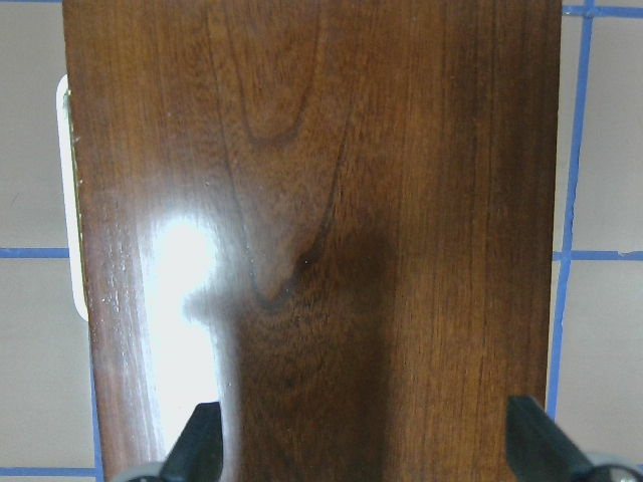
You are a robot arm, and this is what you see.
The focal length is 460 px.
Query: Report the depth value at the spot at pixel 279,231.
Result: approximately 21.3 cm
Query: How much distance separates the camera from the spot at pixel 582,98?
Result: approximately 45.5 cm
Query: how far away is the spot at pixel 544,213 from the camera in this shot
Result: approximately 21.6 cm
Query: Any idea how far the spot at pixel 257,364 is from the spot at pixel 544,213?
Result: approximately 15.2 cm
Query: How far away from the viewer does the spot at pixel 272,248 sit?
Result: approximately 21.4 cm
